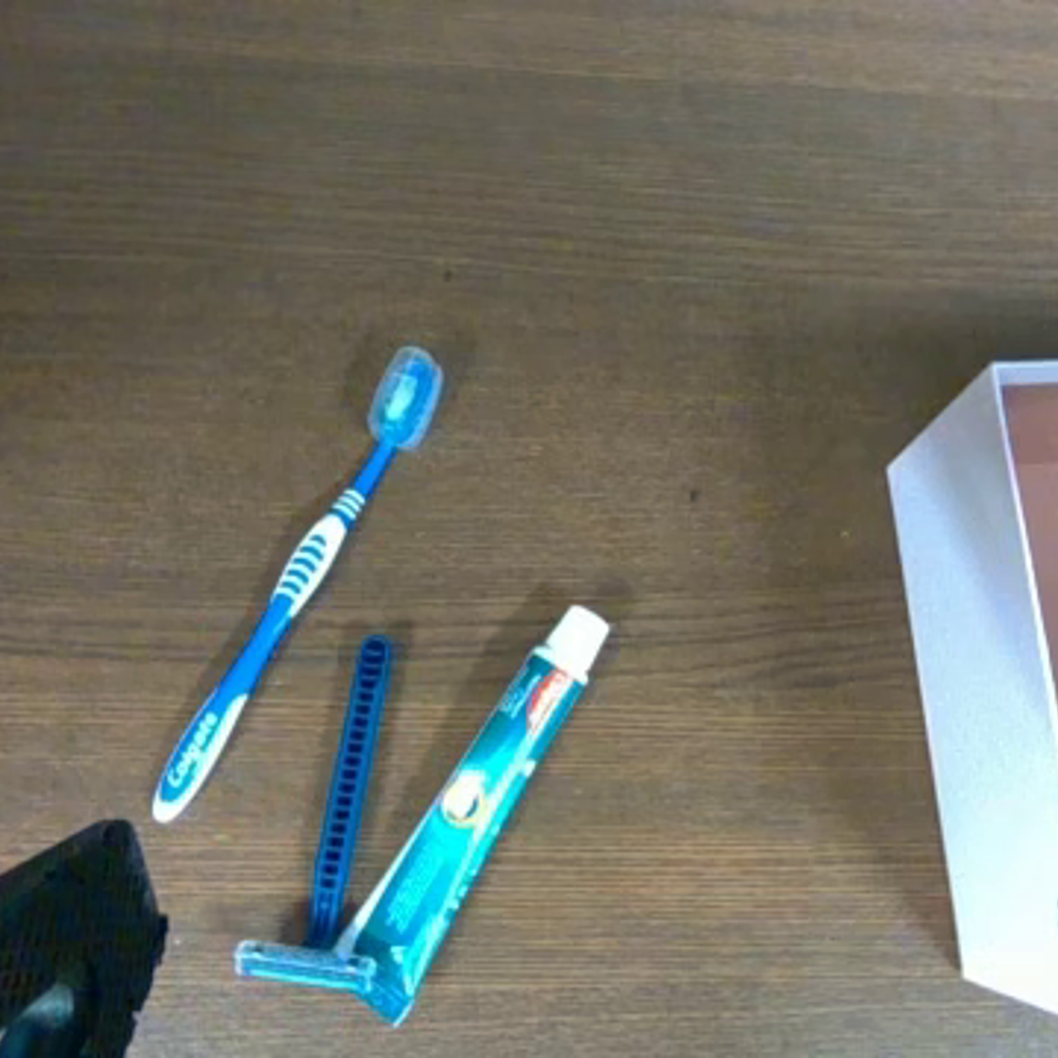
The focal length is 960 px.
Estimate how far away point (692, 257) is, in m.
0.406
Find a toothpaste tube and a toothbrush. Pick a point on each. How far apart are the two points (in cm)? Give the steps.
Toothpaste tube: pixel (374, 965), depth ≈ 30.2 cm
Toothbrush: pixel (415, 377), depth ≈ 35.3 cm
Gap across the image ≈ 19.5 cm
Depth gap = 35.3 − 30.2 = 5.1 cm
Total distance = √(gap across the image² + depth gap²) = √(19.5² + 5.1²) = 20.2 cm
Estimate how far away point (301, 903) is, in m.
0.317
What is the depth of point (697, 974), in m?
0.321
